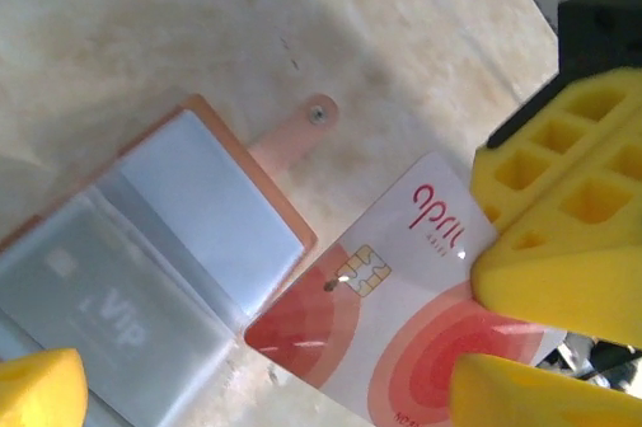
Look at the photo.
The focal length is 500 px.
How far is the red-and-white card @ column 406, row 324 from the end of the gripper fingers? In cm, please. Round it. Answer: Approximately 4 cm.
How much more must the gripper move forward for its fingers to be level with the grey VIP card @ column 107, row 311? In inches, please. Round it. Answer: The grey VIP card @ column 107, row 311 is 4 in ahead.
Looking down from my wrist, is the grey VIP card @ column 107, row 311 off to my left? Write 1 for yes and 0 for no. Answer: 1
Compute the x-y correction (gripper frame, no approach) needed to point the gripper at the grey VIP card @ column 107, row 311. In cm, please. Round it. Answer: Shift 7 cm to the left and 6 cm down.
